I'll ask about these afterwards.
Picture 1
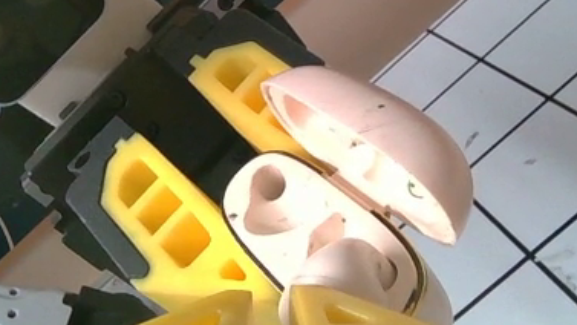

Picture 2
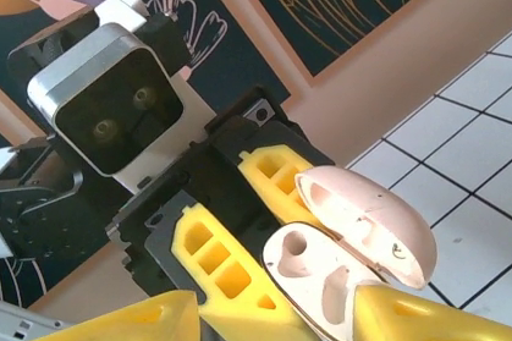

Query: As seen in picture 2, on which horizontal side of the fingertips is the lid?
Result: right
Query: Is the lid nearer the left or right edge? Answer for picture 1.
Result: right
